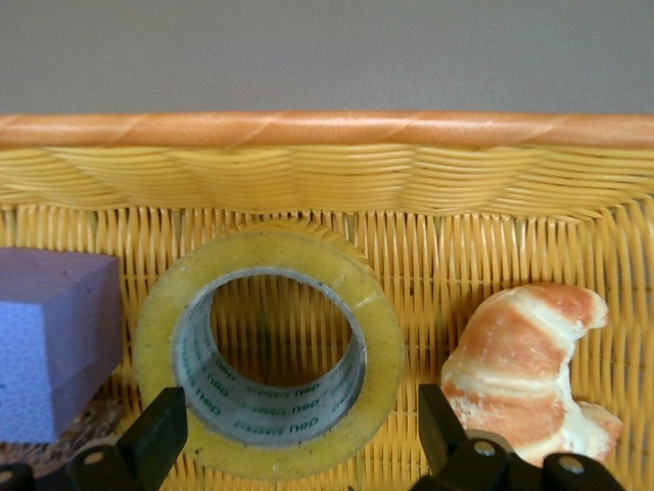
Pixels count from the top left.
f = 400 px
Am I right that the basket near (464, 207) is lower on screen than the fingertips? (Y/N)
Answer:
N
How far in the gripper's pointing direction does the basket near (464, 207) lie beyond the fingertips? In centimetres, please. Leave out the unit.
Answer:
3.4
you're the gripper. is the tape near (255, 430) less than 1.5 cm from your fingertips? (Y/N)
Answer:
N
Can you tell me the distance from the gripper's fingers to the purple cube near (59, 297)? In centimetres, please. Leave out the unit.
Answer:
10.5
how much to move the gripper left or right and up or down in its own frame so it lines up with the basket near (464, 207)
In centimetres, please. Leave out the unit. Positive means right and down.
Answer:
(+7.6, -7.5)
